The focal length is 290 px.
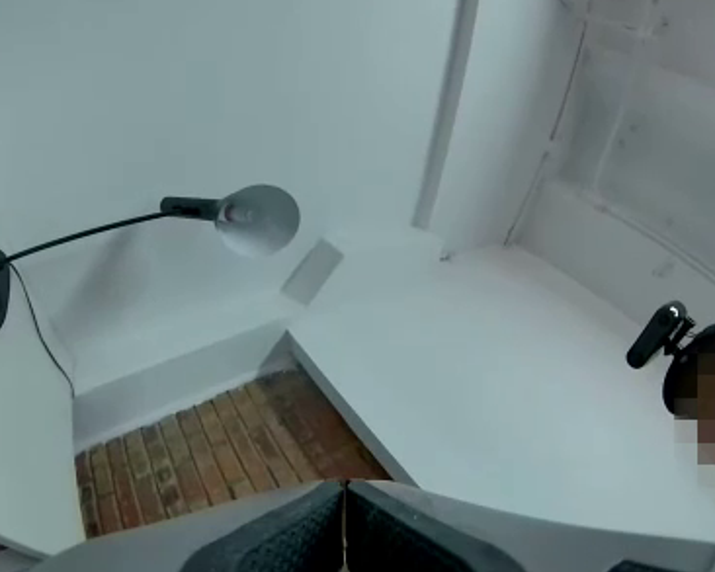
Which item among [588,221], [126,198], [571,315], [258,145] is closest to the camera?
[126,198]

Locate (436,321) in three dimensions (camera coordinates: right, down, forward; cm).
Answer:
(27.4, 11.7, 99.8)

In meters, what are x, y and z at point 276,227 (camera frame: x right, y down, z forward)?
(-0.146, -0.109, 0.529)

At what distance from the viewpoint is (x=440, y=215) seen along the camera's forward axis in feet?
3.970

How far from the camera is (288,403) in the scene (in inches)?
31.43

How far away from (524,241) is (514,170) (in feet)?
1.662

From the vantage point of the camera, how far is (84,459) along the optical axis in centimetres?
50.7

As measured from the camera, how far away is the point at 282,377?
87.8cm

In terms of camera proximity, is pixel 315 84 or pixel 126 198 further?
pixel 315 84

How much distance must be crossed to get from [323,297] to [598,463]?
0.935 metres

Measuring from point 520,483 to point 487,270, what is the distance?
1.041 meters

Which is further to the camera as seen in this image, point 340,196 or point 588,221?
point 588,221

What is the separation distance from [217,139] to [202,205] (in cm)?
21.4

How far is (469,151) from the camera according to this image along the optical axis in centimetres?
111.2

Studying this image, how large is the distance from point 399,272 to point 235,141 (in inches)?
27.06

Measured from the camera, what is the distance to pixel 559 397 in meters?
0.772

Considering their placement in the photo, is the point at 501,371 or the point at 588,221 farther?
the point at 588,221

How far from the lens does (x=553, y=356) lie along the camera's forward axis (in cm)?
93.2

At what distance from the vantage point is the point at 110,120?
45.3 centimetres

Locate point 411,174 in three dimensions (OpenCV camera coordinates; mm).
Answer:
(198, -414, 1079)

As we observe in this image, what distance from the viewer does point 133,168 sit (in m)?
0.531

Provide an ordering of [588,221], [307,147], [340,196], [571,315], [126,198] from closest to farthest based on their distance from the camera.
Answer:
[126,198], [307,147], [340,196], [571,315], [588,221]

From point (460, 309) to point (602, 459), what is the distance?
0.680 metres
